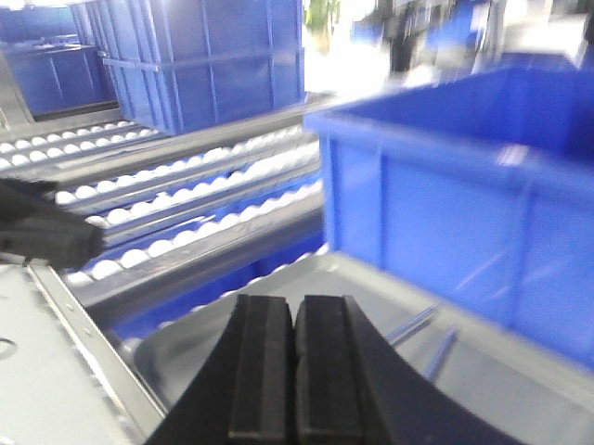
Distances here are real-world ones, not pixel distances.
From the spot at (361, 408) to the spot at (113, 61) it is 119 centimetres.
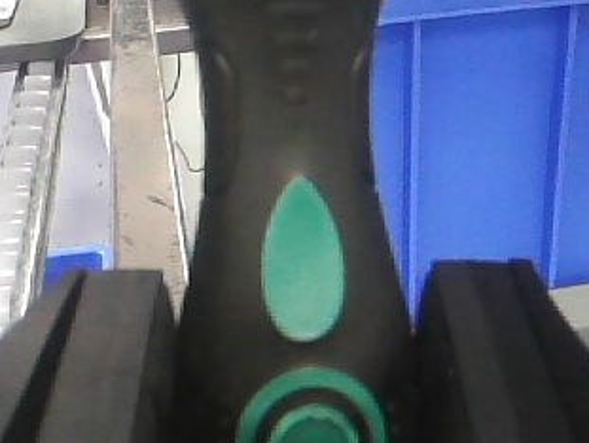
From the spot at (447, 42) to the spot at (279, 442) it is 29 centimetres.
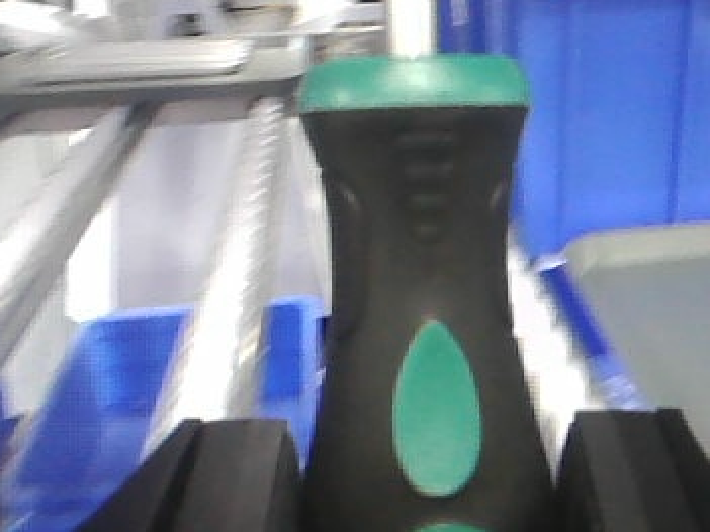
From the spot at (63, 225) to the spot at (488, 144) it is 68 centimetres.
